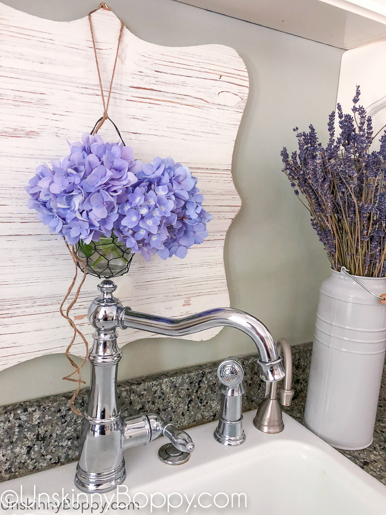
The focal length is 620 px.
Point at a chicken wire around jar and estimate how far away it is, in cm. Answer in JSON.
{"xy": [104, 257], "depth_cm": 89.1}
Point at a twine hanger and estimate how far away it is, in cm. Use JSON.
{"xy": [101, 86], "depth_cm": 96.8}
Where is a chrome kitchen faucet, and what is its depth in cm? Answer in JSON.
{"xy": [143, 426], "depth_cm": 99.3}
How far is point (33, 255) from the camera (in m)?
0.967
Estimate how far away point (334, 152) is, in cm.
106.3
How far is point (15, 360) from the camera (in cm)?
97.2
